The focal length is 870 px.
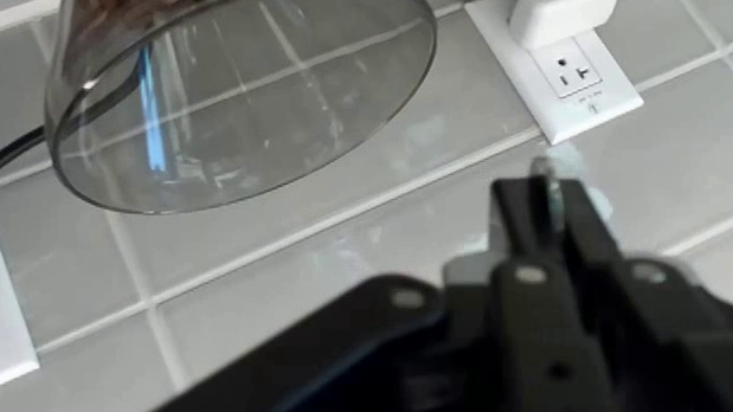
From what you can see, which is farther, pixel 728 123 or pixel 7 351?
pixel 728 123

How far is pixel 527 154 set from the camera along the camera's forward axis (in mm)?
525

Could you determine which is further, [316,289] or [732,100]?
[732,100]

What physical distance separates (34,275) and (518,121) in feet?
0.965

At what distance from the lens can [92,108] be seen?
25.4 centimetres

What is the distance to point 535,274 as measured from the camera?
0.416ft

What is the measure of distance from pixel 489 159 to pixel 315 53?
0.249 metres

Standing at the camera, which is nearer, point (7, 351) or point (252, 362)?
point (252, 362)

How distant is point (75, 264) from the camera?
0.482 m

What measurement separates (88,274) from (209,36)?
0.816 ft

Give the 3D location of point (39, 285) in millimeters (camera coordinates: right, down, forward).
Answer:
(-176, 43, 475)

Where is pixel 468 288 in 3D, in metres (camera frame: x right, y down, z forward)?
(0.016, 0.013, 0.134)

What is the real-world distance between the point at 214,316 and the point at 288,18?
0.784 ft

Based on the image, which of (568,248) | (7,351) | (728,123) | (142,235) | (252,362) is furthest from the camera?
(728,123)

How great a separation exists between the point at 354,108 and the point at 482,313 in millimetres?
196

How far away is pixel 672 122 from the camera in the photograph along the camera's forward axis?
541 millimetres

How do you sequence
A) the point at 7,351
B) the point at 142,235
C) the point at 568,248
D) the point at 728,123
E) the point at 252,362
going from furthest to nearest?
the point at 728,123, the point at 142,235, the point at 7,351, the point at 568,248, the point at 252,362

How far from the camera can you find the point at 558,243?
0.144m

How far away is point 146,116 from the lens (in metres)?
0.279

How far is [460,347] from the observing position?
12.2cm

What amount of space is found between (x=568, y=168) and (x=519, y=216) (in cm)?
38.2

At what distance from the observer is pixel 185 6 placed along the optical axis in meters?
0.241

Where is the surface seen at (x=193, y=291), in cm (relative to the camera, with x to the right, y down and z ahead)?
(-9.4, 4.6, 47.9)
